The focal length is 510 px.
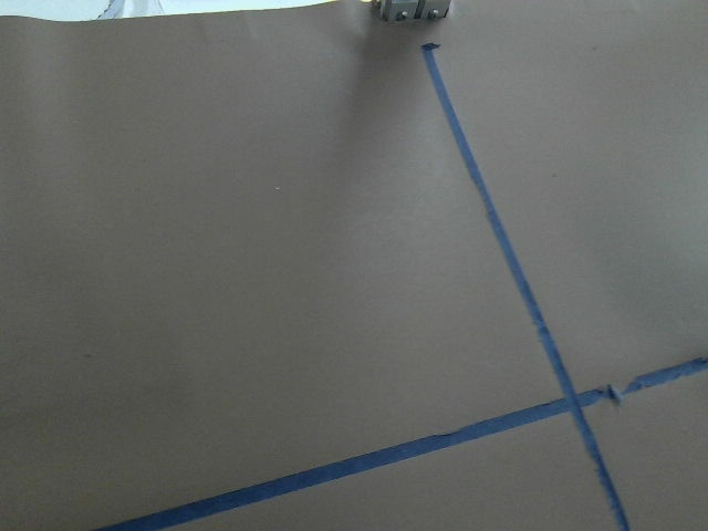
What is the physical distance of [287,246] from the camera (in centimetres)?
38.9

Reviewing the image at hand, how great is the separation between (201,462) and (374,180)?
0.246 metres

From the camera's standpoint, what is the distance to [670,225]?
456 millimetres

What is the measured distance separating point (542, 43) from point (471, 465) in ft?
1.343

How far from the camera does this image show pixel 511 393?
0.375 metres

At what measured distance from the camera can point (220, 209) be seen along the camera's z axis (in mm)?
392

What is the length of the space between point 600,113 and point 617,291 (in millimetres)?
183

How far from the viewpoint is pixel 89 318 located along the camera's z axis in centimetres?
34.7

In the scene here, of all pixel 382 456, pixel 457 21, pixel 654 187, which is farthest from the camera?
pixel 457 21

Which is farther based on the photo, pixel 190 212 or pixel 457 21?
pixel 457 21

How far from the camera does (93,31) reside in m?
0.433

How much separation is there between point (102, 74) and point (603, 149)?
0.442 meters

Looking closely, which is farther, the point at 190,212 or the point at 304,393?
the point at 190,212

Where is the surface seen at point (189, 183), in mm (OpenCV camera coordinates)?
(-127, -66, 396)

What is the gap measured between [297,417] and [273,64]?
0.982ft

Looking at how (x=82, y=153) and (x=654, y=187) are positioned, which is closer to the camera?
(x=82, y=153)

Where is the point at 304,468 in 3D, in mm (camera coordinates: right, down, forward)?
(-32, 130, 334)

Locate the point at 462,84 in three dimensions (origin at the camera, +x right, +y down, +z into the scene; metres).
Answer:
(0.100, -0.170, 0.477)

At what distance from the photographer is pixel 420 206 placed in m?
0.421

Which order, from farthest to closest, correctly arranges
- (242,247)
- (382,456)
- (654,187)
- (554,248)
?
(654,187)
(554,248)
(242,247)
(382,456)

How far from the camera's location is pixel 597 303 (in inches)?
16.32

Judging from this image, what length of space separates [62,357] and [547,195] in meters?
0.393

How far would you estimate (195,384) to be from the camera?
34.2 centimetres
